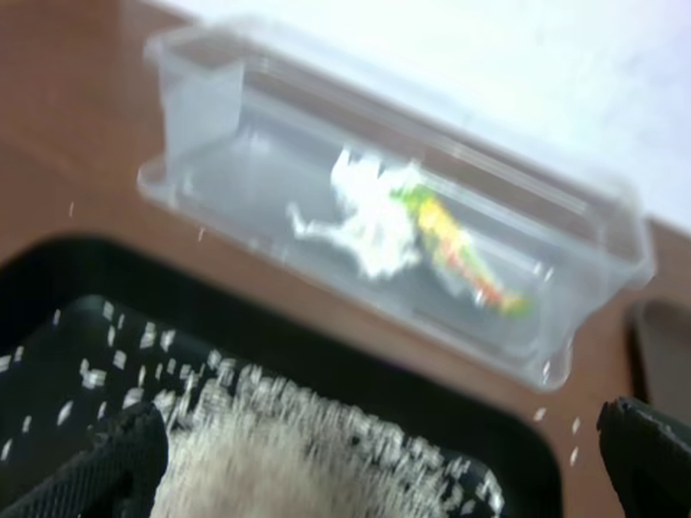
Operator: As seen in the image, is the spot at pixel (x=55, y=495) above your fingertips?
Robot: no
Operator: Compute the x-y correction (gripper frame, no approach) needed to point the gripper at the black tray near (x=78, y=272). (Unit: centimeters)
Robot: 15.5 cm left and 3.9 cm down
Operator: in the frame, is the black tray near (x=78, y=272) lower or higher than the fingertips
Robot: higher
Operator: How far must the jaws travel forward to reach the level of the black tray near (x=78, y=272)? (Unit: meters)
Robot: approximately 0.140 m
